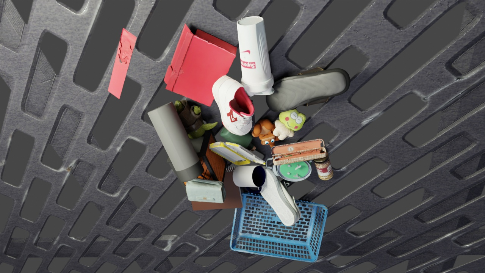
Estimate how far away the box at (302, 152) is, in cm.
119.4
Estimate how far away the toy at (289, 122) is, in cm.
113.7
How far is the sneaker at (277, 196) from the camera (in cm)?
131.8
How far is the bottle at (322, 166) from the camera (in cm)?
125.4
